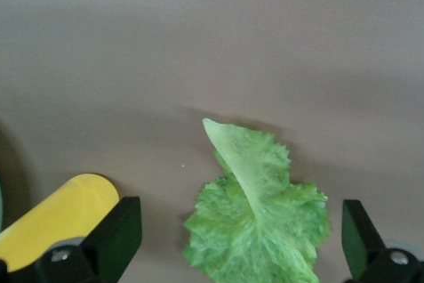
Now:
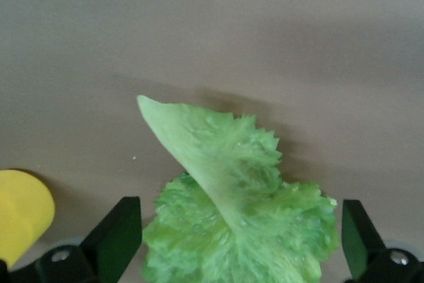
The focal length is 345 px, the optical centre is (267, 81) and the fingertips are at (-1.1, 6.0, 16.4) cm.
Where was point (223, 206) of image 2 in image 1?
[251, 197]
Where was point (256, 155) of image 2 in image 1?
[274, 161]
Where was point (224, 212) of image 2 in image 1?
[251, 201]
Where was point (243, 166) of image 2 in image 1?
[265, 169]
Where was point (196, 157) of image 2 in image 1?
[237, 160]
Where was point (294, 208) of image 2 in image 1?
[298, 200]
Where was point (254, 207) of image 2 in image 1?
[271, 199]
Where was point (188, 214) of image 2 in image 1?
[220, 208]
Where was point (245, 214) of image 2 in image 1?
[264, 204]
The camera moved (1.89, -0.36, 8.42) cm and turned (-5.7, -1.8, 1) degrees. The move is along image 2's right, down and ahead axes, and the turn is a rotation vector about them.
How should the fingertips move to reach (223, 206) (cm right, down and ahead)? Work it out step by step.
Same point in image 1: (251, 197)
Lens distortion: small
Without the rotation = (251, 197) rotated by (5.7, 1.8, -1) degrees = (264, 160)
Parallax in y = 160 − 206 = -46 px
Pixels from centre = 160 − 81 = 79 px
Depth = (focal length × move down − pixels from centre × move ahead) ÷ parallax = (345 × (-0.36) − 79 × 8.42) ÷ (-46) = (-124.2 − 665.18) ÷ (-46) = -789.38 ÷ (-46) = 17.2 cm
Right of the camera = (x − centre x) × depth ÷ focal length = (223 − 267) × 17.2 ÷ 345 = -2.2 cm
Down from the camera = (y − centre y) × depth ÷ focal length = (206 − 81) × 17.2 ÷ 345 = 6.2 cm
Offset = (right, down, depth) − fingertips = (-2.2, 6.2, 17.2) − (-1.1, 6.0, 16.4) = (-1.1, 0.2, 0.8) cm
Would the fingertips close on that exact spot? maybe
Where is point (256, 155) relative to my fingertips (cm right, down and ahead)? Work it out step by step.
Same point in image 1: (274, 161)
Lens distortion: small
Without the rotation = (274, 161) rotated by (5.7, 1.8, -1) degrees = (286, 125)
Parallax in x = 286 − 256 = 30 px
Pixels from centre = 286 − 267 = 19 px
Depth = (focal length × move right − pixels from centre × move ahead) ÷ parallax = (345 × 1.89 − 19 × 8.42) ÷ 30 = (652.05 − 159.98) ÷ 30 = 492.07 ÷ 30 = 16.4 cm
Right of the camera = (x − centre x) × depth ÷ focal length = (256 − 267) × 16.4 ÷ 345 = -0.5 cm
Down from the camera = (y − centre y) × depth ÷ focal length = (155 − 81) × 16.4 ÷ 345 = 3.5 cm
Offset = (right, down, depth) − fingertips = (-0.5, 3.5, 16.4) − (-1.1, 6.0, 16.4) = (0.6, -2.5, 0.0) cm
Would the fingertips close on that exact spot? no
